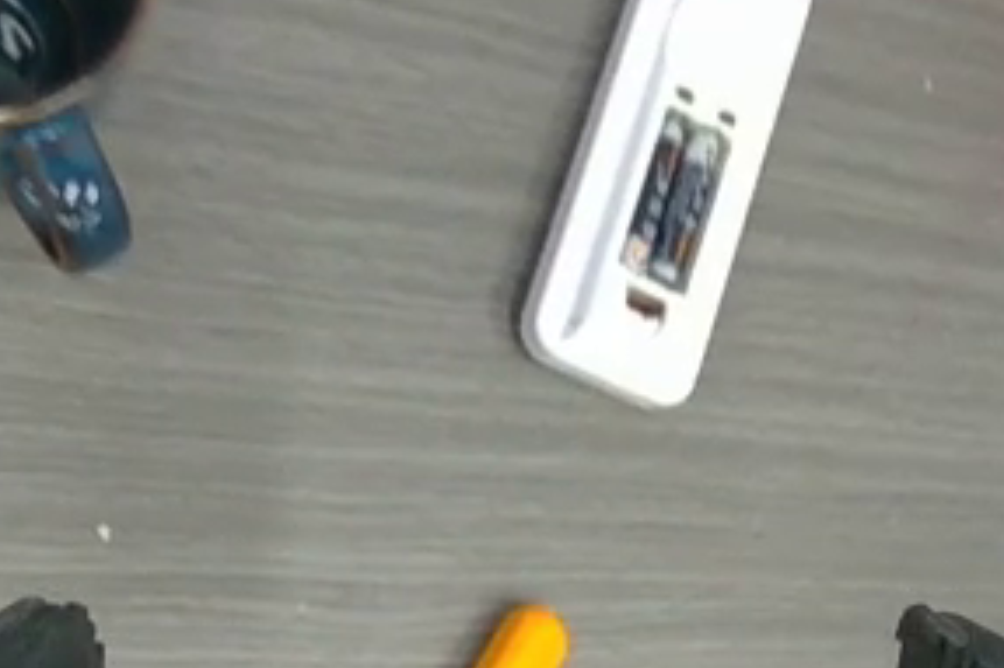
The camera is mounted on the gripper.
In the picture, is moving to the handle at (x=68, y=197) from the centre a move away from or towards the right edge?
away from
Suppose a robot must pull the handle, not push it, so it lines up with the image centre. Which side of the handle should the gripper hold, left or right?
right
